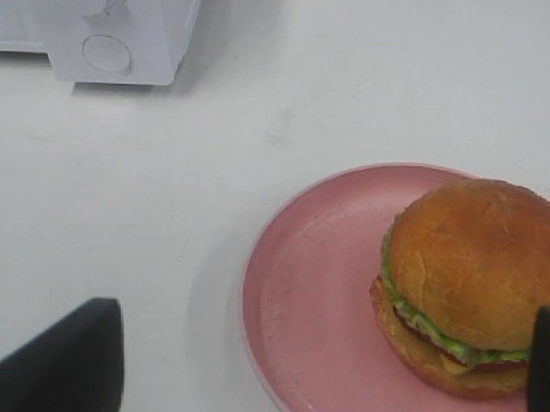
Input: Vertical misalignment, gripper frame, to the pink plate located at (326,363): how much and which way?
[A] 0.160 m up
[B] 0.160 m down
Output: B
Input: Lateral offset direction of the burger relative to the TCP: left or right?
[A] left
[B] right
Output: B
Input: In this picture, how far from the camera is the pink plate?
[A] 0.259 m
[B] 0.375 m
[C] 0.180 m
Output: B
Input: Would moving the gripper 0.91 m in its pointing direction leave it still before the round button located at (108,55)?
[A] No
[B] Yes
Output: A
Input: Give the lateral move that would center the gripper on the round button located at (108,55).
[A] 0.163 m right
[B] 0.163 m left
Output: B
